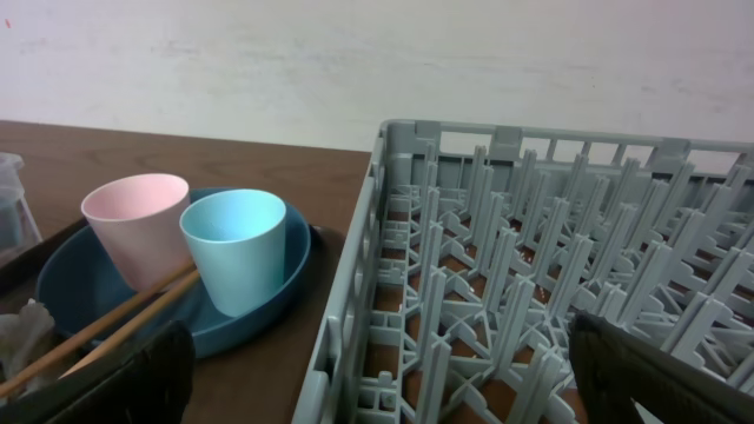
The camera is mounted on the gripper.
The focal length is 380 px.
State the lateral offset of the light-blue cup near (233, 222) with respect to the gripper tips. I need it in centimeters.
Left 11.6 centimeters

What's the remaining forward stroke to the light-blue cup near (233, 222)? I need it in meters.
Approximately 0.209 meters

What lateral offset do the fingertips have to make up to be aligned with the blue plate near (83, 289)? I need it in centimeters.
Left 23.5 centimeters

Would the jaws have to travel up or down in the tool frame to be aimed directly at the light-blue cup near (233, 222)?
Down

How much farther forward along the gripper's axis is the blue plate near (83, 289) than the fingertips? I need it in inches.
Approximately 7.0 inches

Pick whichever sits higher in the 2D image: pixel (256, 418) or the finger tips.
The finger tips

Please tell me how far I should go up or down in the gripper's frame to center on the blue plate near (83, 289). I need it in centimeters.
Down 11.4 centimeters

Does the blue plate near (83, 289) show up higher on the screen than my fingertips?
Yes

